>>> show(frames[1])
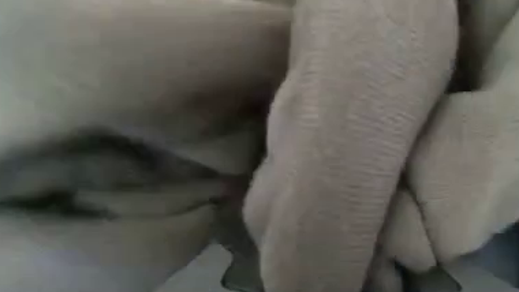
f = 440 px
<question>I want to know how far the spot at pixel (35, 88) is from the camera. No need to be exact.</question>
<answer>About 0.09 m.</answer>
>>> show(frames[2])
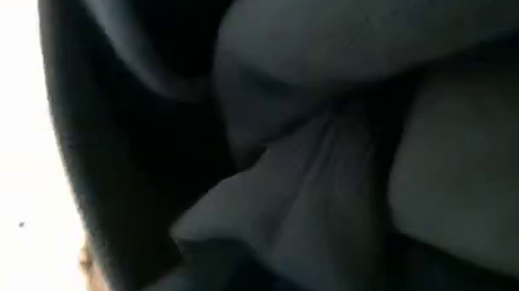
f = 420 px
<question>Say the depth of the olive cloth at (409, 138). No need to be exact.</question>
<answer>About 0.08 m.</answer>
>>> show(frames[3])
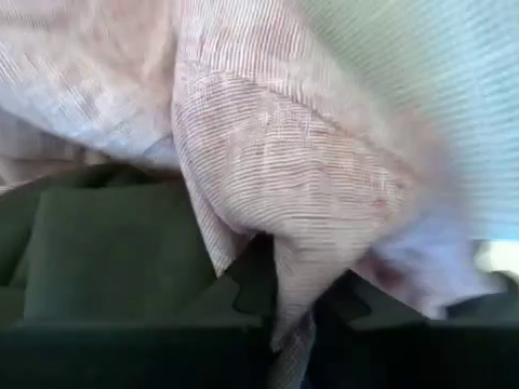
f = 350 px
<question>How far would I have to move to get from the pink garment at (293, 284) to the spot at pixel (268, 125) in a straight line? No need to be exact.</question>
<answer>About 0.04 m.</answer>
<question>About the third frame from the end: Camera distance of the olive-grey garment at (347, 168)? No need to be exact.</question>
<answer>About 0.07 m.</answer>
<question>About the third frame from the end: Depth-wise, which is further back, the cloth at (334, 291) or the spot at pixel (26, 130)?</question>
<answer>The spot at pixel (26, 130).</answer>
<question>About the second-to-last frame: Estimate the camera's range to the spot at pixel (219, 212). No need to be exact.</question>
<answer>About 0.09 m.</answer>
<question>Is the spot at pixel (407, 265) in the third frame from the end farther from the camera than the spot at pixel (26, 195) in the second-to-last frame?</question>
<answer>Nope.</answer>
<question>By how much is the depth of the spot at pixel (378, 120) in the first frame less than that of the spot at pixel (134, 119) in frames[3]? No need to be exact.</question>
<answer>0.04 m.</answer>
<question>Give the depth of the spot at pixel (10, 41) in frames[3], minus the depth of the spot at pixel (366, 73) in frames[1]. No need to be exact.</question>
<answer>0.03 m.</answer>
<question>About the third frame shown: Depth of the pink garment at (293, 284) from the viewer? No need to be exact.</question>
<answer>About 0.08 m.</answer>
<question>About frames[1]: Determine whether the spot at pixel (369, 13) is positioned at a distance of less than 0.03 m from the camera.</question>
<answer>Nope.</answer>
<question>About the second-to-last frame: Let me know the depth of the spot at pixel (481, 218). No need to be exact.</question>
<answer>About 0.07 m.</answer>
